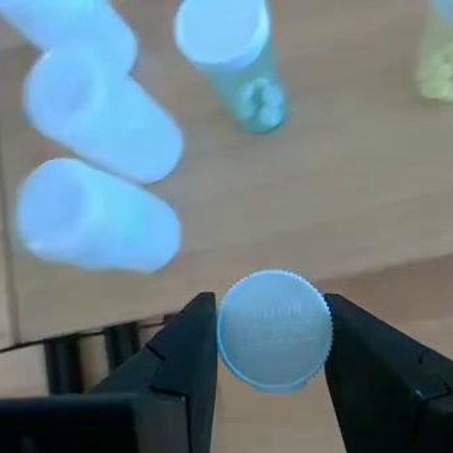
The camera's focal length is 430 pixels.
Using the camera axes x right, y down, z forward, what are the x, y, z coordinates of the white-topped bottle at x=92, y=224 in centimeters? (-4.0, -0.6, 12.5)
